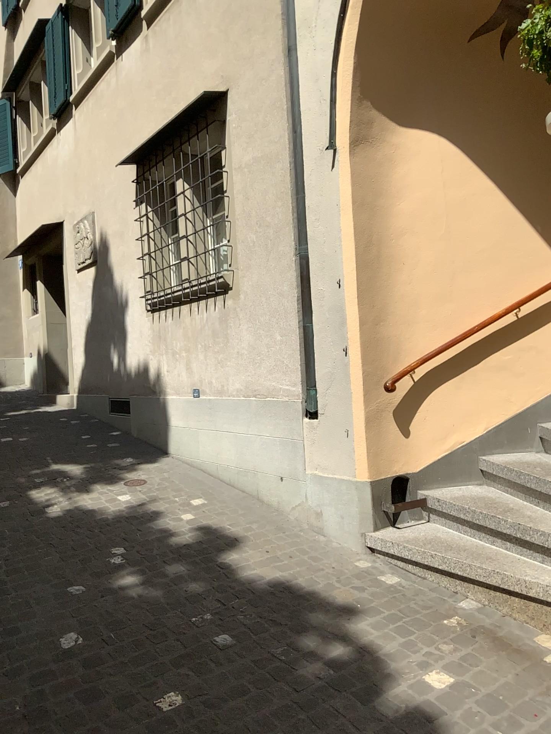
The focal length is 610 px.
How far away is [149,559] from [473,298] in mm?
2548

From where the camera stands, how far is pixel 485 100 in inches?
154

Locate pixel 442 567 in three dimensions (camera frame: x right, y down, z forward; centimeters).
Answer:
(85, 105, 316)

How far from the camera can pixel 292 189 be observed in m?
4.05

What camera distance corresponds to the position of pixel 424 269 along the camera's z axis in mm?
3869

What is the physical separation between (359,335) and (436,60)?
182cm

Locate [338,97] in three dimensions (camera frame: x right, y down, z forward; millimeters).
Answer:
(360, -1556, 3562)

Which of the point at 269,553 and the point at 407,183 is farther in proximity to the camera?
the point at 407,183

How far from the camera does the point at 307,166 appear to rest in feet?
12.8

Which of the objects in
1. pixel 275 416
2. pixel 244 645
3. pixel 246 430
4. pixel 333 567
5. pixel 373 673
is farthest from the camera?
pixel 246 430

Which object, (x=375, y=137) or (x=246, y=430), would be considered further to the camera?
(x=246, y=430)

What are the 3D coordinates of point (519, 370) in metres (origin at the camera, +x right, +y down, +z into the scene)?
(1.56, 0.03, 3.94)

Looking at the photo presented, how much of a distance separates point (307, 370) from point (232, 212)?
58.9 inches

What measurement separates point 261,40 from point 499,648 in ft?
13.1

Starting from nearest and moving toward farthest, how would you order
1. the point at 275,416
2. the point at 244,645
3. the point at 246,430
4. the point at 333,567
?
1. the point at 244,645
2. the point at 333,567
3. the point at 275,416
4. the point at 246,430

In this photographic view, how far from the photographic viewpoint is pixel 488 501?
325cm

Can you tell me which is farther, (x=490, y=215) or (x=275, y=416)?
(x=275, y=416)

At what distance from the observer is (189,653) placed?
263cm

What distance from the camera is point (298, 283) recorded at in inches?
159

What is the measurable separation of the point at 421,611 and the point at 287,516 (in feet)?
4.69

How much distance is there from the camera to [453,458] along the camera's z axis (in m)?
3.87

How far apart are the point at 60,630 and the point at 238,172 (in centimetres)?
329

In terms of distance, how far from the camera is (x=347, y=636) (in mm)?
2729
